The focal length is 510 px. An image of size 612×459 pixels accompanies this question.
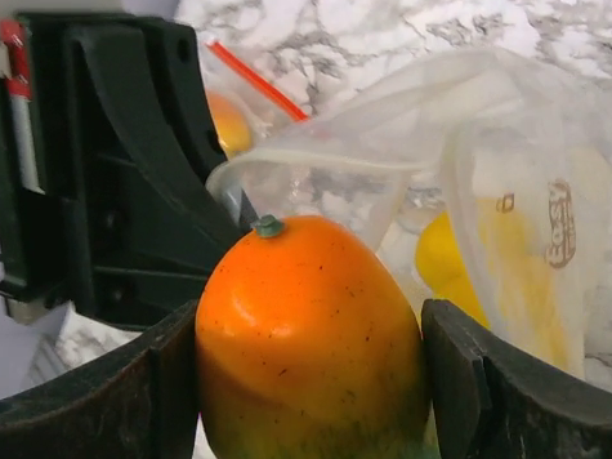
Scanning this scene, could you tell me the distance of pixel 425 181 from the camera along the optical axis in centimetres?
40.1

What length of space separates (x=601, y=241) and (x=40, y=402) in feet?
1.03

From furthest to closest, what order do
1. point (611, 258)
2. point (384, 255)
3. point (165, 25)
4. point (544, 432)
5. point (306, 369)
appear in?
1. point (384, 255)
2. point (611, 258)
3. point (165, 25)
4. point (306, 369)
5. point (544, 432)

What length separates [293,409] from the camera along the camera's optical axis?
111 mm

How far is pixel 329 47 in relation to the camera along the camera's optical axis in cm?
49.7

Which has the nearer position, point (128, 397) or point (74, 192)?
point (128, 397)

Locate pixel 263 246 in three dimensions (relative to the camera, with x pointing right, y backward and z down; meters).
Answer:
(-0.010, -0.125, 0.004)

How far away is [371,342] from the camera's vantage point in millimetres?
114

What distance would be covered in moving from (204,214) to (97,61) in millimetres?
54

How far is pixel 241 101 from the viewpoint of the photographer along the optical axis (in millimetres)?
570

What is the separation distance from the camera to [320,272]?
0.12m

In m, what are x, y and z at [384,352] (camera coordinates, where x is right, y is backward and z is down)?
(0.018, -0.115, 0.028)

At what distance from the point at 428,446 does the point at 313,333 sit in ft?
0.15

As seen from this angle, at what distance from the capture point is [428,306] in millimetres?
134

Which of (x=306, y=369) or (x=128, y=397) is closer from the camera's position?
(x=128, y=397)

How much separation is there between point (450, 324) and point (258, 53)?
504 millimetres

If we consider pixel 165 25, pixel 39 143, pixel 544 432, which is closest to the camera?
pixel 544 432

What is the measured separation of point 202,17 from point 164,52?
0.53m

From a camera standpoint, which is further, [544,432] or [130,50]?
[130,50]

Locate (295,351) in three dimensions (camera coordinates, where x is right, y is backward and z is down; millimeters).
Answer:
(-2, -111, 27)

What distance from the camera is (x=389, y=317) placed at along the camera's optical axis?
12.0 centimetres

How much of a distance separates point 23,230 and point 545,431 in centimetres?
16.2

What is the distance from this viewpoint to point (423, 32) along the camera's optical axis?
16.83 inches
